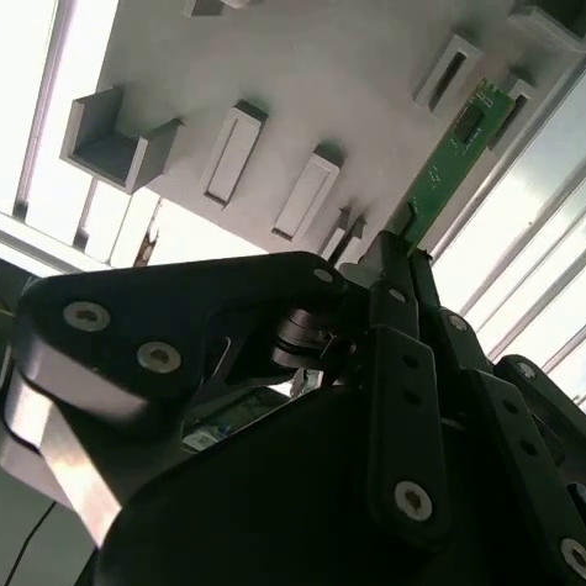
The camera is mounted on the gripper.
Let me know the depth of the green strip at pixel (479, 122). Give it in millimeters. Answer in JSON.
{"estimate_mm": 161}

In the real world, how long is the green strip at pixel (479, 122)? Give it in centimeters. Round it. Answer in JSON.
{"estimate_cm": 6}

